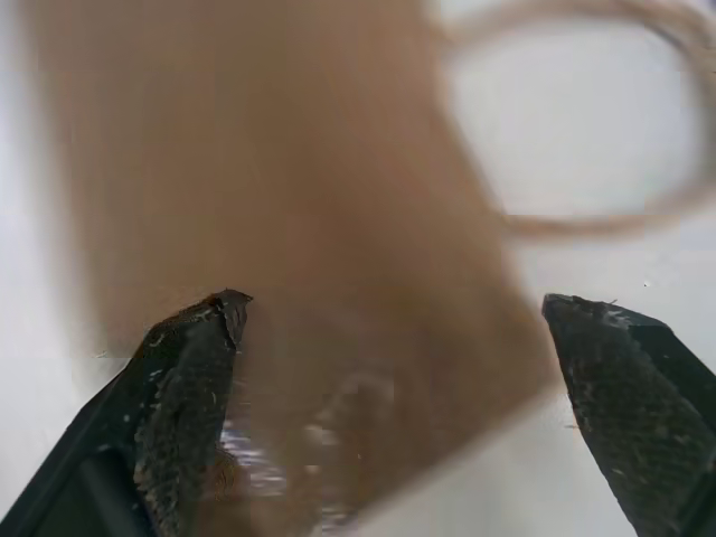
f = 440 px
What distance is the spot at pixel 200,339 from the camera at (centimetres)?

approximately 7.7 centimeters

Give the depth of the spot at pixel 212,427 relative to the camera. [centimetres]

approximately 8.1 centimeters

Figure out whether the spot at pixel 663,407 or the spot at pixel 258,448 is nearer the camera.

the spot at pixel 663,407

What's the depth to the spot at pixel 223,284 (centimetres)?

approximately 9.5 centimeters

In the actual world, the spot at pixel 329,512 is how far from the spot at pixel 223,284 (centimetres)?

approximately 5.3 centimeters

